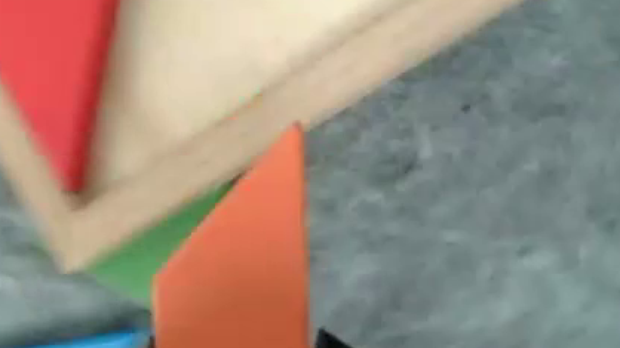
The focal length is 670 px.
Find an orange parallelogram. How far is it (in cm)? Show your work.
Location: (239, 259)
Edge pixels: (155, 344), (308, 339)
Size in the image = sqrt((308 - 155)**2 + (344 - 339)**2) = 153 px
Actual size ~ 2.7 cm
Depth = focal length * actual size / size in the image = 670 * 2.7 / 153 = 11.8 cm
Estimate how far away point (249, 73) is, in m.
0.144
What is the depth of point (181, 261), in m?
0.117
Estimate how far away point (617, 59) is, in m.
0.139
